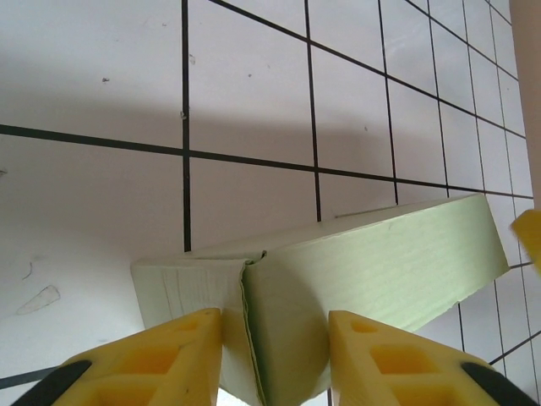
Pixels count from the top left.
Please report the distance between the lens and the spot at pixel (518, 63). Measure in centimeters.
around 60.3 centimeters
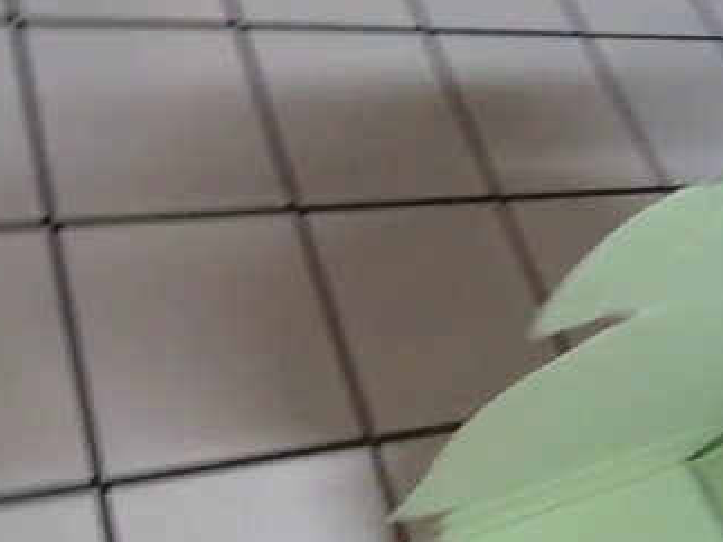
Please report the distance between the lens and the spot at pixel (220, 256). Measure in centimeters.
around 33.7 centimeters
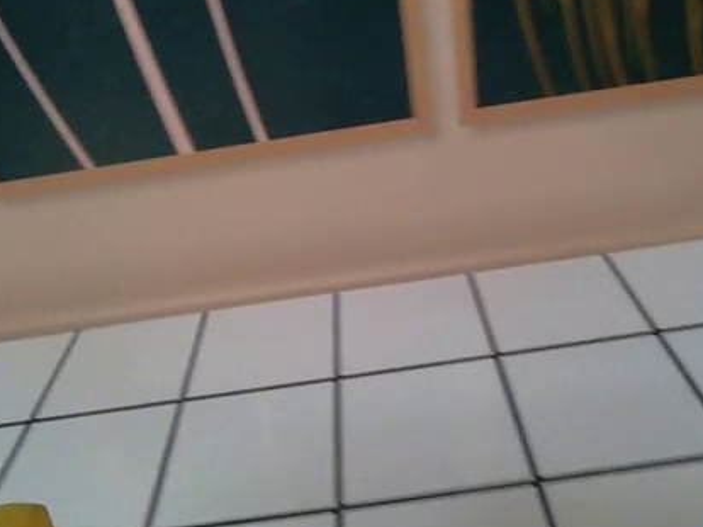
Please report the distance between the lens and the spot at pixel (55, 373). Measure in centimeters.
around 47.3 centimeters
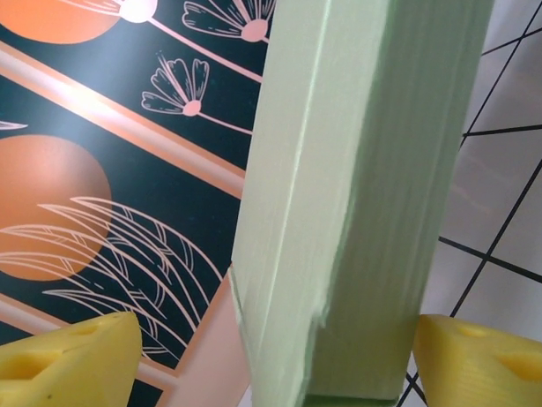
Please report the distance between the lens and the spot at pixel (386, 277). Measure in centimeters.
around 7.8 centimeters
